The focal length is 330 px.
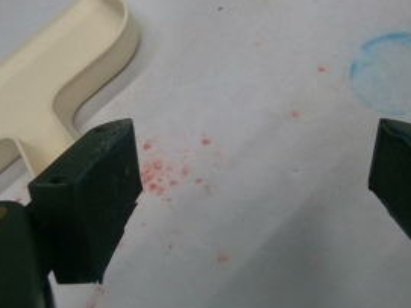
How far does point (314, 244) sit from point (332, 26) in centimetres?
11.8

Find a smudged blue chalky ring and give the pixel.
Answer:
(403, 71)

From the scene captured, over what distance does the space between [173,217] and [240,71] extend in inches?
3.39

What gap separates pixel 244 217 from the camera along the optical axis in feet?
0.464

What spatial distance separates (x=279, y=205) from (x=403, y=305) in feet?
0.189

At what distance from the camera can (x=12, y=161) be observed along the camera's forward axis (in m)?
0.204

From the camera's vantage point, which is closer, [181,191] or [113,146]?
[113,146]

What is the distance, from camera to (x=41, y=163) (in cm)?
19.1

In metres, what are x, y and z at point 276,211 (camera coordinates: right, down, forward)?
(0.031, 0.025, 0.138)

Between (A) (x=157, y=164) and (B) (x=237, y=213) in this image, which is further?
(A) (x=157, y=164)

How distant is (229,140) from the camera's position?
162 mm

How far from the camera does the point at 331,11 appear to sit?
0.179 meters

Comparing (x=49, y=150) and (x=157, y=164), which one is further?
(x=49, y=150)

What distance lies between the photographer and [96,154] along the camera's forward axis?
0.286 feet

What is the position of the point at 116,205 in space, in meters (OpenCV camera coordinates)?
(-0.024, 0.014, 0.094)

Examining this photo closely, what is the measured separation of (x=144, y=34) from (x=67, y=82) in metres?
0.062

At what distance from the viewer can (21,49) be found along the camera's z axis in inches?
10.25

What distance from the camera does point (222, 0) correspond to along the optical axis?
214 millimetres
